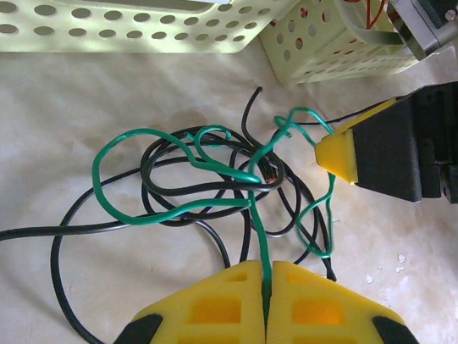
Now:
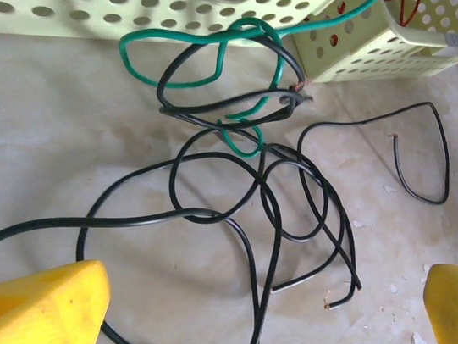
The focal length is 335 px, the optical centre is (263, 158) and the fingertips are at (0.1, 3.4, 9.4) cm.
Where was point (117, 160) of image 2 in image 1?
[89, 169]
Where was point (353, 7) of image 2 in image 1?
[314, 11]
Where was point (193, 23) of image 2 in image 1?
[159, 33]
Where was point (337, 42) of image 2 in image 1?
[302, 45]
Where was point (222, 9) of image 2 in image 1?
[185, 19]
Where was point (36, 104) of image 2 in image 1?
[5, 119]
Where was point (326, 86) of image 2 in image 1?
[297, 87]
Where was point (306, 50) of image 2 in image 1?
[274, 53]
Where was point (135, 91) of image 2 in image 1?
[104, 102]
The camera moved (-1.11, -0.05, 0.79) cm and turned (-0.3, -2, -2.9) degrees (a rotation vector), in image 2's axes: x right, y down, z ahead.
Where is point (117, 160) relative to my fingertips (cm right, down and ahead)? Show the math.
In image 1: (89, 169)
Lens distortion: small
With the camera's turn undone = (89, 169) rotated by (0.3, 2, 2.9) degrees = (103, 159)
Disparity in x = 103 - 117 = -14 px
Pixels from centre = 103 - 263 = -160 px
Depth = (focal length · move right - pixels from centre · move ahead) / disparity = (335 · (-1.11) - (-160) · 0.79) / (-14) = (-371.85 - (-126.4)) / (-14) = -245.45 / (-14) = 17.5 cm
Right of the camera = (x - centre x) · depth / focal length = (117 - 263) · 17.5 / 335 = -7.6 cm
Down from the camera = (y - centre y) · depth / focal length = (160 - 158) · 17.5 / 335 = 0.1 cm
Offset = (right, down, depth) - fingertips = (-7.6, 0.1, 17.5) - (0.1, 3.4, 9.4) = (-7.7, -3.3, 8.1) cm
Between the fingers? no
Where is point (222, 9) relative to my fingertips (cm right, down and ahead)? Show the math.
In image 1: (185, 19)
Lens distortion: small
With the camera's turn undone = (185, 19) rotated by (0.3, 2, 2.9) degrees = (204, 14)
Disparity in x = 204 - 222 = -18 px
Pixels from centre = 204 - 263 = -59 px
Depth = (focal length · move right - pixels from centre · move ahead) / disparity = (335 · (-1.11) - (-59) · 0.79) / (-18) = (-371.85 - (-46.61)) / (-18) = -325.24 / (-18) = 18.1 cm
Right of the camera = (x - centre x) · depth / focal length = (222 - 263) · 18.1 / 335 = -2.2 cm
Down from the camera = (y - centre y) · depth / focal length = (9 - 158) · 18.1 / 335 = -8.1 cm
Offset = (right, down, depth) - fingertips = (-2.2, -8.1, 18.1) - (0.1, 3.4, 9.4) = (-2.3, -11.5, 8.7) cm
Between the fingers? no
